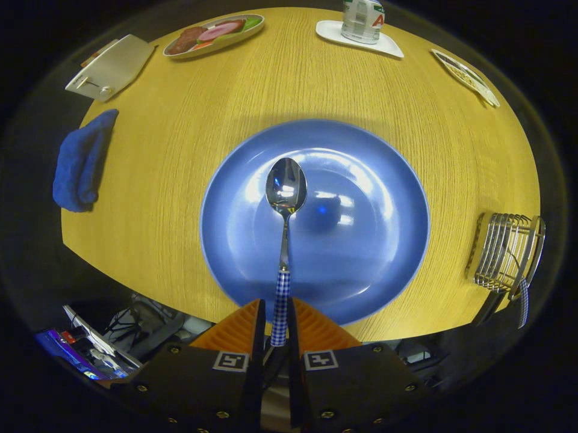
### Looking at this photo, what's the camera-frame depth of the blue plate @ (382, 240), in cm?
17.5

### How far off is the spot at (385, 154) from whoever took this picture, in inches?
6.3

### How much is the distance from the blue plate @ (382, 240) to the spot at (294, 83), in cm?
22.7

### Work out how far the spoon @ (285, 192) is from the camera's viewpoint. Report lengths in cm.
17.0

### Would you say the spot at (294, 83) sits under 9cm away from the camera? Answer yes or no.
No.

